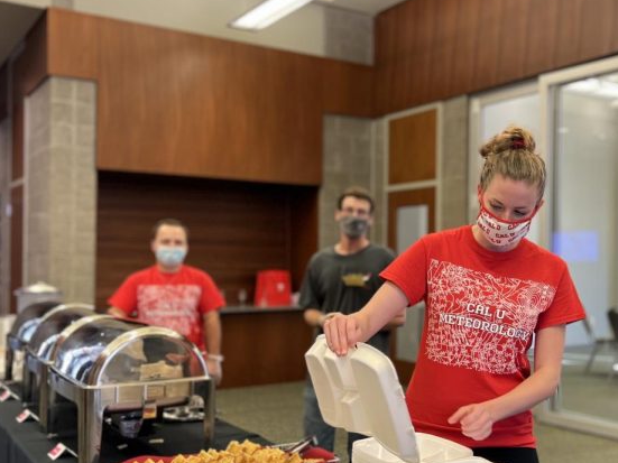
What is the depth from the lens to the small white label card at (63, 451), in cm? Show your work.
Opposite edges: (46, 456), (75, 451)
True size parallel to the image plane ≈ 8.6 cm
Size in the image = √((75 − 46)² + (456 − 451)²) = 29 px
Focal length ≈ 730 px
Distance from the camera = focal length × true size ÷ size in the image = 730 × 8.6 ÷ 29 = 216.5 cm
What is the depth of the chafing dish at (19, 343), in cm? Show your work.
Opposite edges: (51, 299), (4, 380)
True size parallel to the image plane ≈ 44.6 cm
Size in the image = √((51 − 4)² + (380 − 299)²) = 94 px
Distance from the camera = focal length × true size ÷ size in the image = 730 × 44.6 ÷ 94 = 346.4 cm
